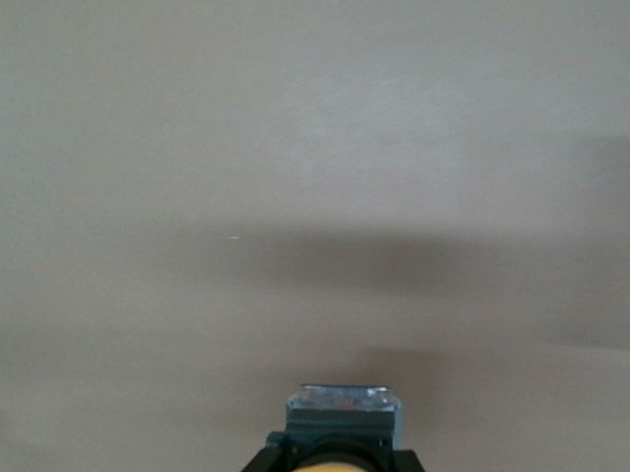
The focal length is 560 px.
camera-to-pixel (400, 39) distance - 28.7 cm
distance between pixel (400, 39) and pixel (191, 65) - 10.8 cm
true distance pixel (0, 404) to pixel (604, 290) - 34.5 cm
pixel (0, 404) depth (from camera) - 33.5 cm
